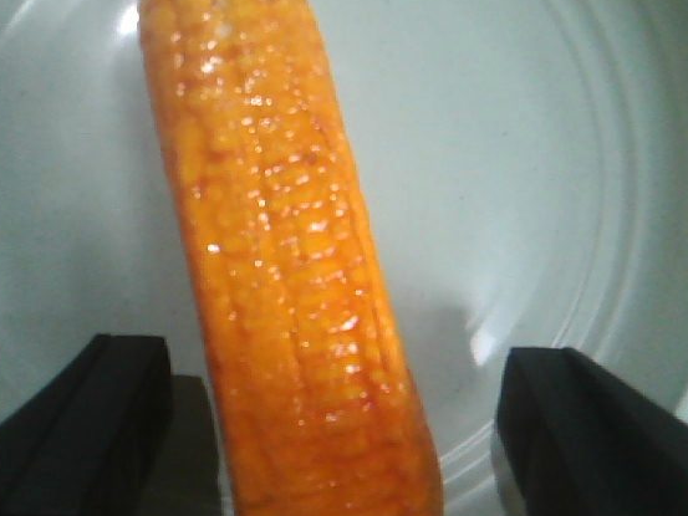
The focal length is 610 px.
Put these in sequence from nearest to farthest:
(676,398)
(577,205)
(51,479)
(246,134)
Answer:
(51,479)
(246,134)
(676,398)
(577,205)

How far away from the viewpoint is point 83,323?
0.134m

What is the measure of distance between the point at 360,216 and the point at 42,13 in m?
0.088

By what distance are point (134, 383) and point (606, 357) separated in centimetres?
10.4

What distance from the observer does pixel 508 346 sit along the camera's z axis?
147 millimetres

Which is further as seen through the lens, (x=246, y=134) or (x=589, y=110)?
(x=589, y=110)

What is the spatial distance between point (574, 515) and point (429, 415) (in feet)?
0.213

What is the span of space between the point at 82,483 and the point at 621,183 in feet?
0.431

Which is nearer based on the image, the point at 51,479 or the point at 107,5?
the point at 51,479

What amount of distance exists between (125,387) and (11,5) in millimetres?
93

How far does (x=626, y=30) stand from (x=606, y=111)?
0.019 metres

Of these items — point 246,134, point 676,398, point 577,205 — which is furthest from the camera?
point 577,205

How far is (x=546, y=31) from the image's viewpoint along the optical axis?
152mm

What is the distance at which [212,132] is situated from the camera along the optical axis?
0.345 ft

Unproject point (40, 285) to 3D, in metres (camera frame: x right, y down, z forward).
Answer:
(-0.066, 0.006, 0.133)

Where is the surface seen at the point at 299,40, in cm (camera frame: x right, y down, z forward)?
(-0.8, -3.9, 10.8)

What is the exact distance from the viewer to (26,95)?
0.134 meters

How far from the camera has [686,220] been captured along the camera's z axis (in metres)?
0.139

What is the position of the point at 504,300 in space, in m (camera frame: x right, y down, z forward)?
(0.039, 0.010, 0.148)

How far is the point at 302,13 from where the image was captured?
11.0 centimetres

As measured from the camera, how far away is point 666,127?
143mm

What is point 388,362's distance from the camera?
0.345 ft

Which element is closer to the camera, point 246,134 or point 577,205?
point 246,134
